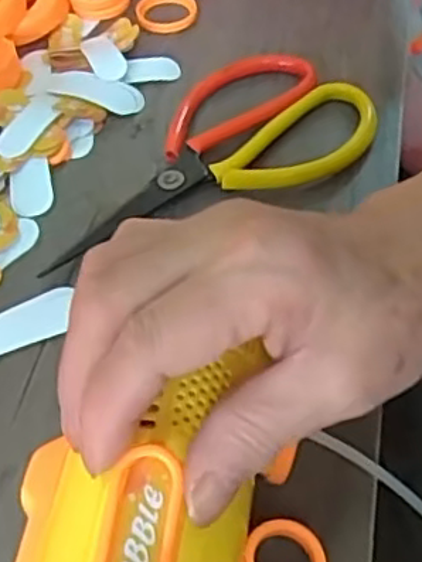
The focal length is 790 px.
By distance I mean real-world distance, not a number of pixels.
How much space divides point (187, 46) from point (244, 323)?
270 mm

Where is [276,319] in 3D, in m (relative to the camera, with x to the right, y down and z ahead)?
(0.017, 0.009, 0.205)

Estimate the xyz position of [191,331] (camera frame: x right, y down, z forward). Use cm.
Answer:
(-0.5, 1.2, 20.3)

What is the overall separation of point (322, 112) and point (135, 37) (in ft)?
0.371

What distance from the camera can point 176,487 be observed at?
0.219m

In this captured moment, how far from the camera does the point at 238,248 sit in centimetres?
20.4

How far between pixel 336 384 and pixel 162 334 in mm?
48

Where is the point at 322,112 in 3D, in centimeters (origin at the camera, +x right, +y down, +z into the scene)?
(5.5, -8.4, 38.9)

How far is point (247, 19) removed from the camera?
445 millimetres

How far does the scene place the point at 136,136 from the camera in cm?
39.0

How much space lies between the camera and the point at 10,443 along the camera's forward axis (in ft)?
0.977

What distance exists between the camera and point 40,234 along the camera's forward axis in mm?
355

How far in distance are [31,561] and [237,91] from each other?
262mm

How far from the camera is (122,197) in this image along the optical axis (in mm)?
363

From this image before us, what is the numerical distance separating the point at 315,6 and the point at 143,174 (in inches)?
6.33

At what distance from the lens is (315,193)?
1.185 feet

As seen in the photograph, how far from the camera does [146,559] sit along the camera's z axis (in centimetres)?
21.2
